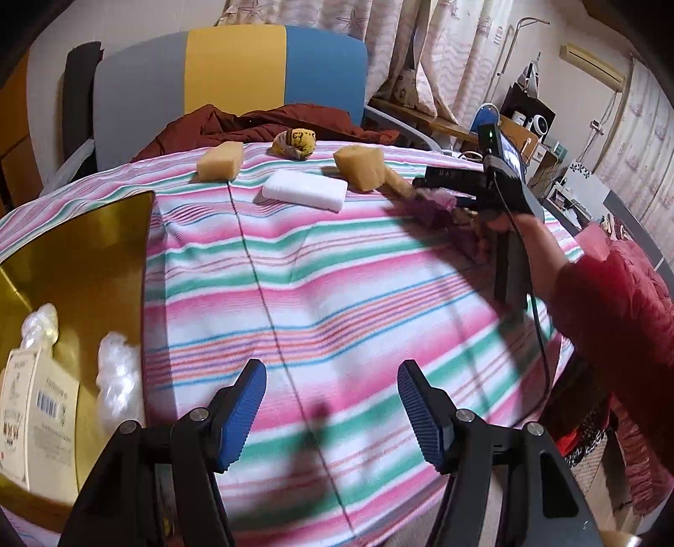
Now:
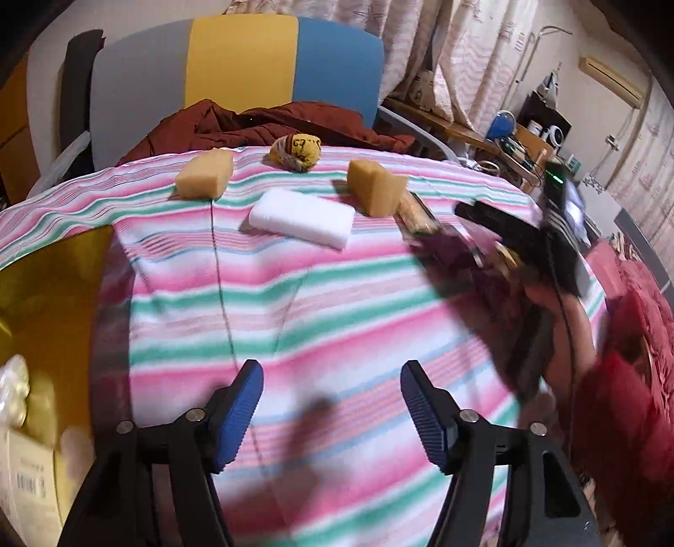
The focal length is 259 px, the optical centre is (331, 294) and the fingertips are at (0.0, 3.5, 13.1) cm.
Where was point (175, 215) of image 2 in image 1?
[197, 193]
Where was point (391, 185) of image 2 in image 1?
[376, 164]
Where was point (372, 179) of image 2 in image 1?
[359, 160]
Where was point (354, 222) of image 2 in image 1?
[347, 193]
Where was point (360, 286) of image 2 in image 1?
[356, 236]
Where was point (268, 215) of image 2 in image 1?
[278, 187]
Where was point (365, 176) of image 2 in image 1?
[354, 159]
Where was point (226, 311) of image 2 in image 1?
[249, 252]
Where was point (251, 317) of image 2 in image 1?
[269, 258]
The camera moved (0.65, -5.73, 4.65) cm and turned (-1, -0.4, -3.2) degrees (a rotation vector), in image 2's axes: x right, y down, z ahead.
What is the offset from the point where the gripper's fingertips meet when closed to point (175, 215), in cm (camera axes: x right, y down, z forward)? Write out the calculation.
Same point in image 1: (197, 193)
Lens distortion: too large to triangulate
Estimated depth ≈ 22.7 cm
Right of the camera ≈ -16.3 cm
Down from the camera ≈ -8.3 cm
Offset = (right, down, depth) - fingertips = (-16.3, -8.3, 22.7) - (0.0, 3.5, 13.1) = (-16.3, -11.8, 9.6) cm
Between the fingers? no
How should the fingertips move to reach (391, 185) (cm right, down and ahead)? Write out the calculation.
Same point in image 1: (376, 164)
Lens distortion: too large to triangulate
Estimated depth ≈ 26.9 cm
Right of the camera ≈ 6.8 cm
Down from the camera ≈ -12.3 cm
Offset = (right, down, depth) - fingertips = (6.8, -12.3, 26.9) - (0.0, 3.5, 13.1) = (6.8, -15.8, 13.8) cm
Between the fingers? no
